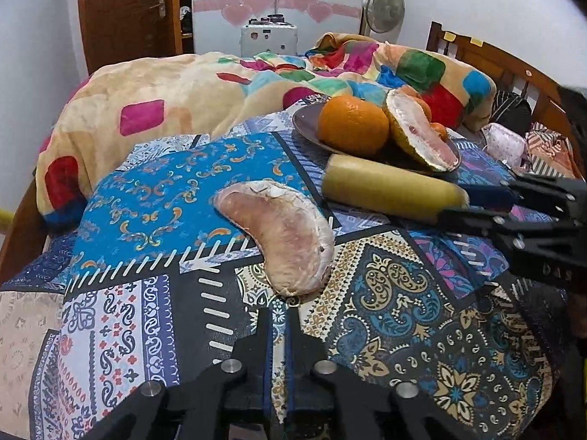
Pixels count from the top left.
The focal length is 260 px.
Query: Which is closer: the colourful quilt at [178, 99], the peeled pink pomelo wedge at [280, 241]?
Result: That's the peeled pink pomelo wedge.
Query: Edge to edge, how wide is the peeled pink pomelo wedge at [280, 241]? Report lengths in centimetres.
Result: Probably around 4.3 cm.
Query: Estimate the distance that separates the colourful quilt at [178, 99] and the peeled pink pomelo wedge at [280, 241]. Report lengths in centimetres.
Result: 43.3 cm or so.
